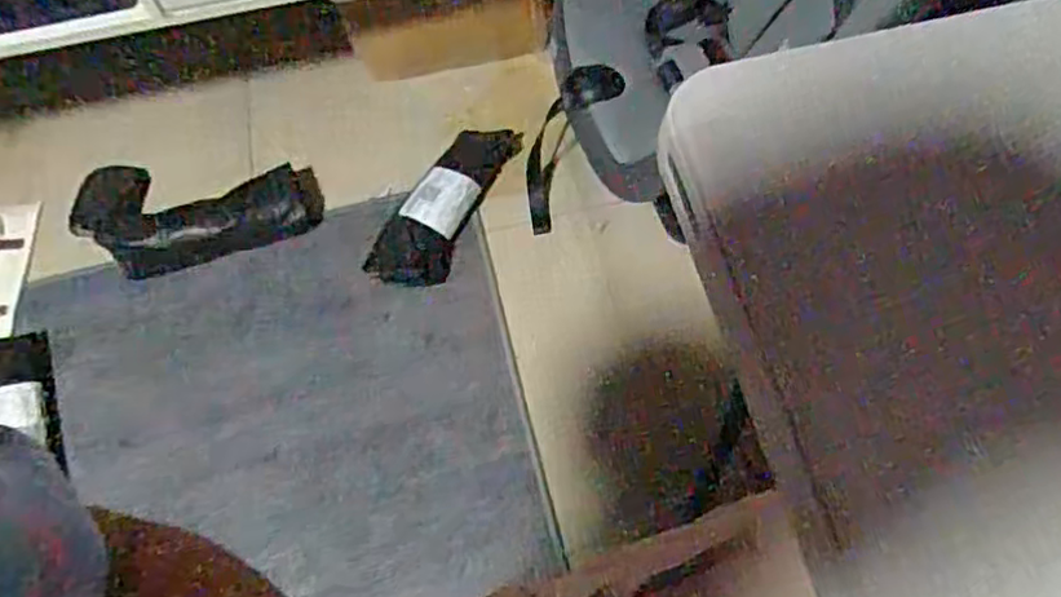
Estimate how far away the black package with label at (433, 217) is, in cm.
123.3
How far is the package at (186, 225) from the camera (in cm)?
119.0
